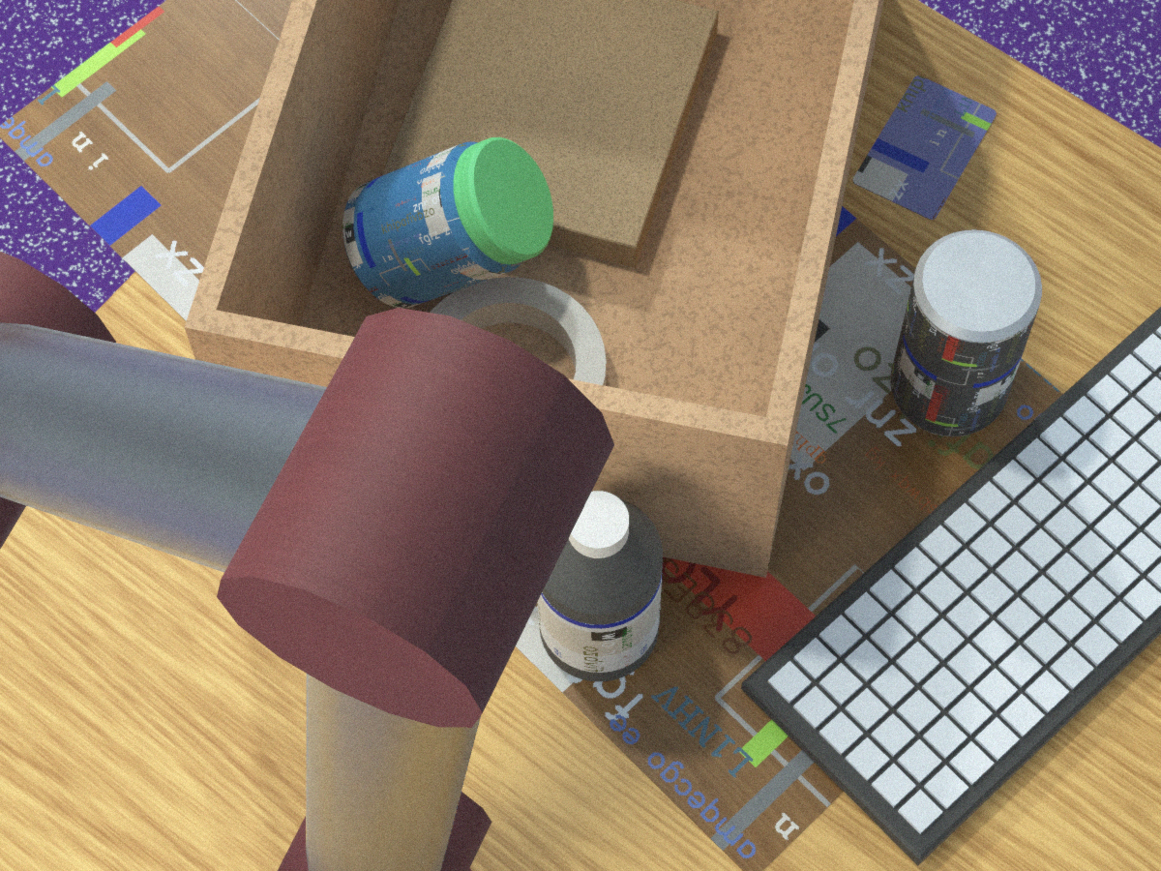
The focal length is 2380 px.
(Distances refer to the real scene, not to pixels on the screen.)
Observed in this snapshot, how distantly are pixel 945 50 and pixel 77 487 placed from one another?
0.838 metres

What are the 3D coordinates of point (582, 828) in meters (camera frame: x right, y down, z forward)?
(0.001, 0.204, 1.230)

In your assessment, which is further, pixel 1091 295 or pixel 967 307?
pixel 1091 295

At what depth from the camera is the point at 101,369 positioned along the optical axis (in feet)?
2.398

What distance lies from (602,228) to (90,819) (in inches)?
16.92

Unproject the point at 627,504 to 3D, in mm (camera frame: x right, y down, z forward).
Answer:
(24, 35, 1191)

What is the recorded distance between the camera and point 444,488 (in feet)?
1.959

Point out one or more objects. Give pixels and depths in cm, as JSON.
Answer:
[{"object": "box", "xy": [568, 103], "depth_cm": 138.6}, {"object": "can", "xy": [965, 332], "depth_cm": 121.4}]

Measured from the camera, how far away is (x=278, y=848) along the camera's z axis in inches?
48.33

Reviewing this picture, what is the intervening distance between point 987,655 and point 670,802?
0.604ft

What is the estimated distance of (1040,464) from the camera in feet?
4.251

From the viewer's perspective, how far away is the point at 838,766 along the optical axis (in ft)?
4.027

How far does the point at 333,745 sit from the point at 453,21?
731 mm

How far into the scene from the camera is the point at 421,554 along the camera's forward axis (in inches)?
23.26

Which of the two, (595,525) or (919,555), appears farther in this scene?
(919,555)

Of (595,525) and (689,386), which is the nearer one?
(595,525)

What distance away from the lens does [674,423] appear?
113.9 centimetres

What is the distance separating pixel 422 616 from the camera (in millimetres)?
587
